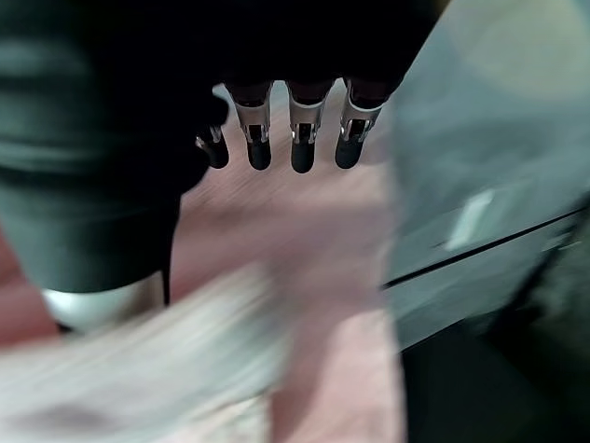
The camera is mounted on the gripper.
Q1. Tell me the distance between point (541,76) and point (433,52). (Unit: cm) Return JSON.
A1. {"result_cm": 17.4}

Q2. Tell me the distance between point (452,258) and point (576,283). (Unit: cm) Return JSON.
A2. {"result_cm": 36.7}

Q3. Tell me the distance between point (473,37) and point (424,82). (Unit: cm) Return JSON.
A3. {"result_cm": 5.5}

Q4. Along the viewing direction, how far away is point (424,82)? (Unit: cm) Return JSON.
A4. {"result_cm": 26.9}

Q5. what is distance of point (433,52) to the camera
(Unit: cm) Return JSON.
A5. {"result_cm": 25.8}

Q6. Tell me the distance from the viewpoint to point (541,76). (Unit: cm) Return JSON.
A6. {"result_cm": 33.9}

